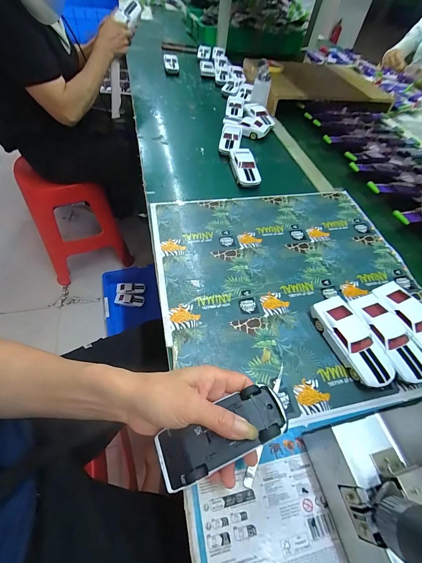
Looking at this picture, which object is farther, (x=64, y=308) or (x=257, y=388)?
(x=64, y=308)

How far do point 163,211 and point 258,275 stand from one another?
23.4 cm

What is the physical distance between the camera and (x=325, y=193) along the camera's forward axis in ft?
1.933

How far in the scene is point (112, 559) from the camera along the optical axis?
350 mm

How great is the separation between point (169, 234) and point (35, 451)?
15.63 inches

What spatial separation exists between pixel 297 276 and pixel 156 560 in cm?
47.5

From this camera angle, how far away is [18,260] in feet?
6.117

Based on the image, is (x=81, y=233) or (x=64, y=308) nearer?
(x=64, y=308)

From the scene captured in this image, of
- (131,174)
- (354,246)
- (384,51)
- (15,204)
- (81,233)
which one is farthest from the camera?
(15,204)

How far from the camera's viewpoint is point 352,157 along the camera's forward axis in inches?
25.06

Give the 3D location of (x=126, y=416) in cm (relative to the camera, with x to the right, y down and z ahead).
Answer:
(-8.5, 13.6, 25.7)

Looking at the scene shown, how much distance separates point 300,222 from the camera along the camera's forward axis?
1.730 feet

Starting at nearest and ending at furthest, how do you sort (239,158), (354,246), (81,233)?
(354,246) → (239,158) → (81,233)

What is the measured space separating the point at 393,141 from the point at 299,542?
0.899 metres

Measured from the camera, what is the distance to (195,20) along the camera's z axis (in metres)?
1.394

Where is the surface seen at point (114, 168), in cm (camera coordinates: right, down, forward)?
(-38.7, -45.5, 102.9)

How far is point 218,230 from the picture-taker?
499mm

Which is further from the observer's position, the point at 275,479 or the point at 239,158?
the point at 239,158

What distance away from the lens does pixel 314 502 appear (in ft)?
0.880

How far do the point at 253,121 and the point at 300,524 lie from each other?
82.3cm

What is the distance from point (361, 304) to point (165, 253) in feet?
1.075

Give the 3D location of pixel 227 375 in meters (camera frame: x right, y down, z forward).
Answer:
(0.018, 0.103, 0.281)

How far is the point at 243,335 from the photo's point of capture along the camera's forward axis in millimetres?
374
